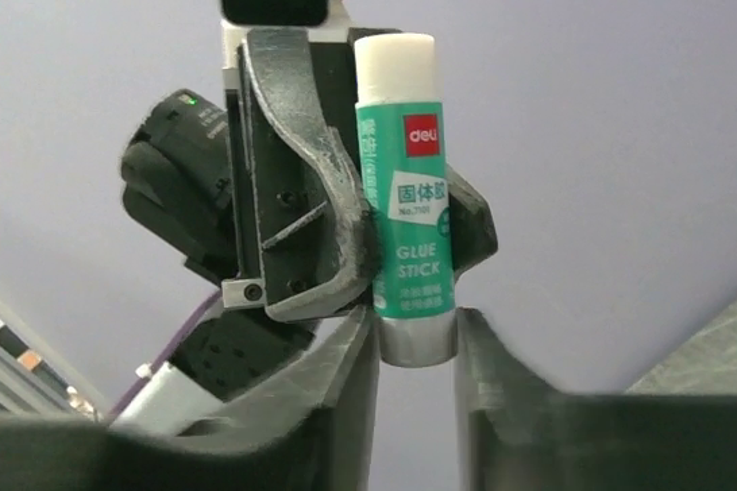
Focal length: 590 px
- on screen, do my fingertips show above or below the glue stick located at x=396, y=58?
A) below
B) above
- A
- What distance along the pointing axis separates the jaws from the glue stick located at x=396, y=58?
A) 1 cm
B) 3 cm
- B
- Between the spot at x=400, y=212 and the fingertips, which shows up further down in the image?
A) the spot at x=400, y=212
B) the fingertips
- B
